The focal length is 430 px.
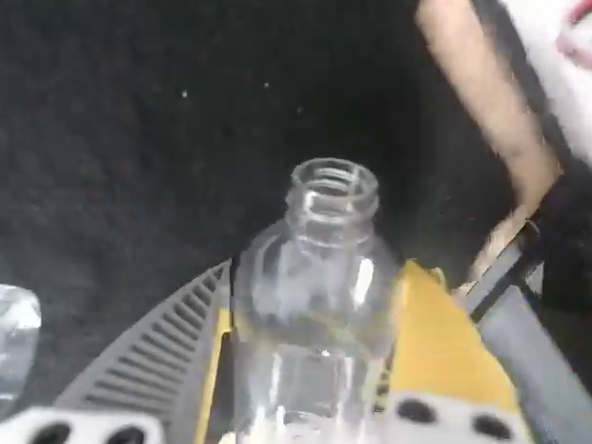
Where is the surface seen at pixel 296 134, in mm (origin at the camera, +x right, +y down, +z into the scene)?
(0, -23, 111)

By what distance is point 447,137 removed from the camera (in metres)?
0.113

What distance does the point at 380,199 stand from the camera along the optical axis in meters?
0.123

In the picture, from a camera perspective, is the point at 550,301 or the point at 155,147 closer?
the point at 155,147

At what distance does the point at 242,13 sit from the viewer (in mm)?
96

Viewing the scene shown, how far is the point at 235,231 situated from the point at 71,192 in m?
0.047

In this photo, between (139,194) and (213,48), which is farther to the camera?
(139,194)

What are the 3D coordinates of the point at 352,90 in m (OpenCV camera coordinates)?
(0.014, -0.032, 0.105)

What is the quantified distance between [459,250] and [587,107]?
52 millimetres

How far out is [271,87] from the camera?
10.5 centimetres

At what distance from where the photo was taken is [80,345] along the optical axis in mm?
153

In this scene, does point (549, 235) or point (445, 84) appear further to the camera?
point (549, 235)

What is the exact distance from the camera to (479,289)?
0.142 m

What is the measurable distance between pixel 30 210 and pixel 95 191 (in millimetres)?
21

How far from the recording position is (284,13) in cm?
9.6

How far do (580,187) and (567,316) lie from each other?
0.041 m

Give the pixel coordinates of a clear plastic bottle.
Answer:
(317, 316)

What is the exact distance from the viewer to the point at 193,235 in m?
0.128
